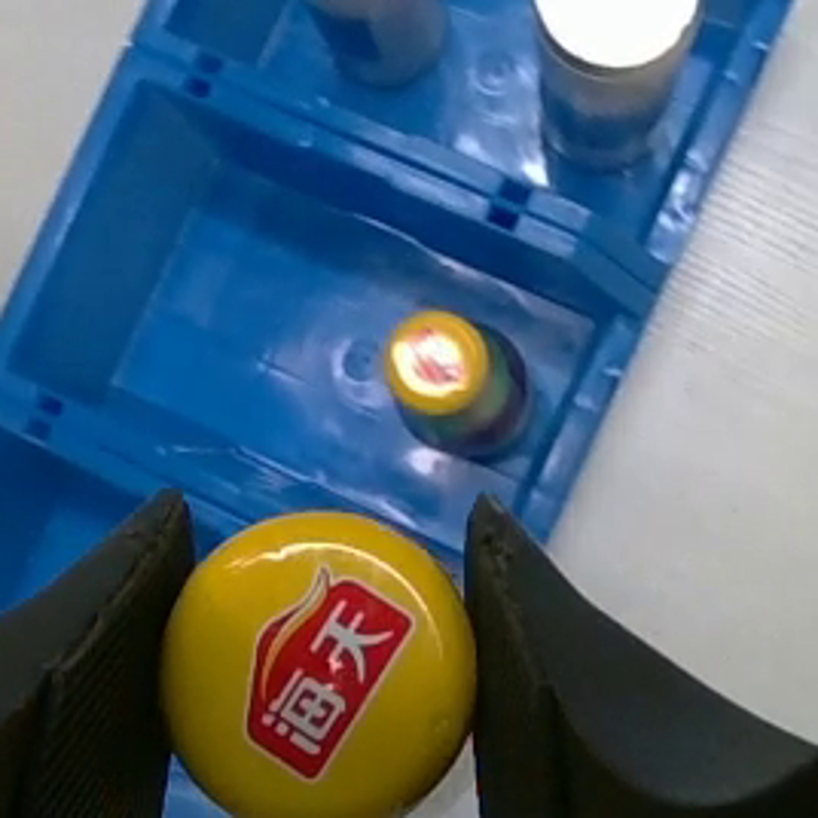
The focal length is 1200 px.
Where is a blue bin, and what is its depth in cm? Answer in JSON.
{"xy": [260, 212], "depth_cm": 58.8}
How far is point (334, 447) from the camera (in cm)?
57.3
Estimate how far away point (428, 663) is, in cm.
11.8
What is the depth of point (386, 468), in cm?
56.8
